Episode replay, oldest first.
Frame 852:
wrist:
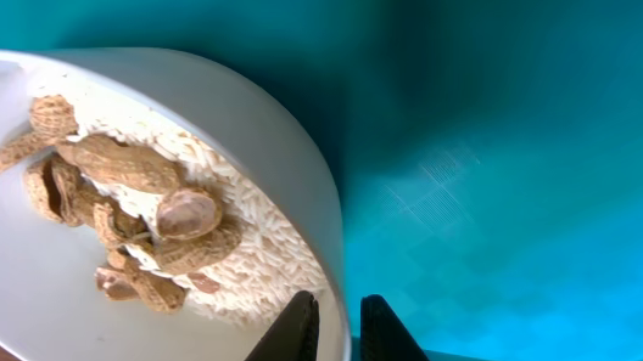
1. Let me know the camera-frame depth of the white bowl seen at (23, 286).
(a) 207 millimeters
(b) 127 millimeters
b
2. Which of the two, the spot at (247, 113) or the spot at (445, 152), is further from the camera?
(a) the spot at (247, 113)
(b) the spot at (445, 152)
b
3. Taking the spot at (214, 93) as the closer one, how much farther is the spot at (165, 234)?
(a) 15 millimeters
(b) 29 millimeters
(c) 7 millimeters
b
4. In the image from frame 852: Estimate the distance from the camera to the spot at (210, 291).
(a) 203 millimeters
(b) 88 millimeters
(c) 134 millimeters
c
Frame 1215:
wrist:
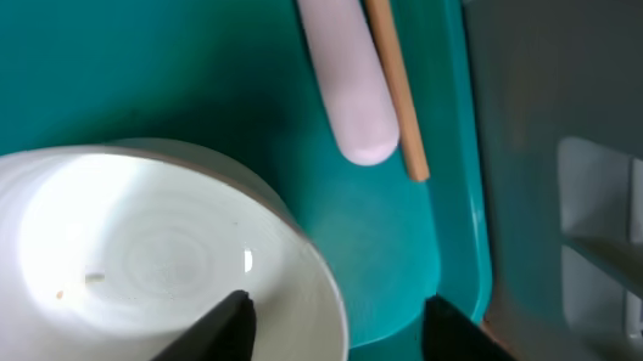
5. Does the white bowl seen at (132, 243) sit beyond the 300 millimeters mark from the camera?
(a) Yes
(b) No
b
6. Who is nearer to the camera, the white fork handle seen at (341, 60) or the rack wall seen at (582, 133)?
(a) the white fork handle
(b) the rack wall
b
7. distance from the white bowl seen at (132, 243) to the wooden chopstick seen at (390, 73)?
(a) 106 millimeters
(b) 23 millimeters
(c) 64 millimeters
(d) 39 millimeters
a
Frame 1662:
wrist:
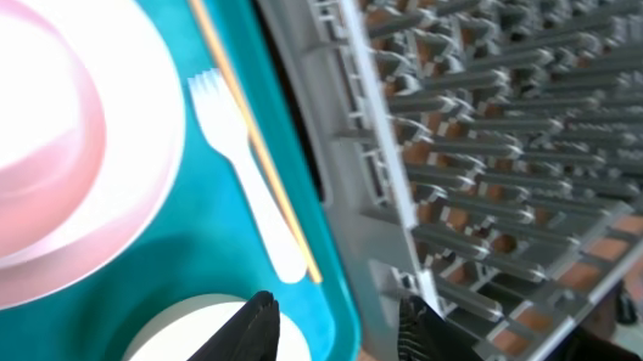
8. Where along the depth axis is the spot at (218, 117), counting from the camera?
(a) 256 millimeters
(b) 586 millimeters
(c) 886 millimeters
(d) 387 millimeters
a
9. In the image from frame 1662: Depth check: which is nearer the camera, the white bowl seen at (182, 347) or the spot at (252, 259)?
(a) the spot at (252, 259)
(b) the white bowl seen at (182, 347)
b
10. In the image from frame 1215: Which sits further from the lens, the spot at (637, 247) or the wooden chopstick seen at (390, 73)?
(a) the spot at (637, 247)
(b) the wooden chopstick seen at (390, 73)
b
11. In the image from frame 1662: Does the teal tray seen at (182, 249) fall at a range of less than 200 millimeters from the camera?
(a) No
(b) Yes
a
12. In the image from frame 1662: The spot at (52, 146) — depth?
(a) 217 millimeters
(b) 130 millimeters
a
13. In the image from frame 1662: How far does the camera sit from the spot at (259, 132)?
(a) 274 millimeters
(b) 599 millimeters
a
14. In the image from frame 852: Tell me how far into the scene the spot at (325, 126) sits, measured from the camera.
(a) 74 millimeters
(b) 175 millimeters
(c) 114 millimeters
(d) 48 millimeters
c
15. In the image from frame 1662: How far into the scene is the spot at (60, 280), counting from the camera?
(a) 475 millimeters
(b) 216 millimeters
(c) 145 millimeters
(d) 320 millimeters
b
